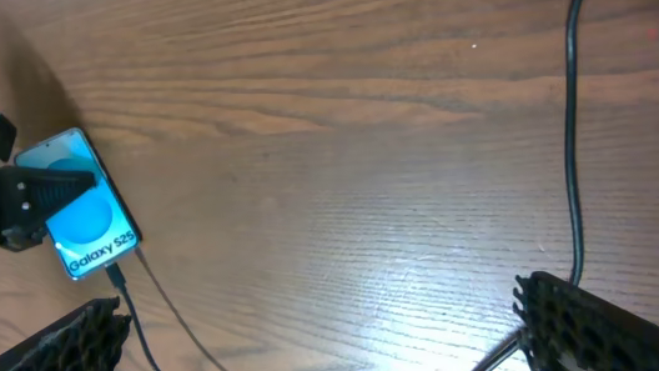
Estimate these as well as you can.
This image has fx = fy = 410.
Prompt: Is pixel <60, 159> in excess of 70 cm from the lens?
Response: nope

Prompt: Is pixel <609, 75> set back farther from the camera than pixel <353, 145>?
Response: nope

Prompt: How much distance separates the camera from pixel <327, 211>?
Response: around 30.5 cm

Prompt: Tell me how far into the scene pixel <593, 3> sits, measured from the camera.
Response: around 22.1 cm

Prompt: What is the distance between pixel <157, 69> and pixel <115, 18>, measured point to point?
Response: around 7.6 cm

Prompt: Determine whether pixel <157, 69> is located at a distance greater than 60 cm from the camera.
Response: nope

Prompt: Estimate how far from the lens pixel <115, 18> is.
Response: around 37.3 cm

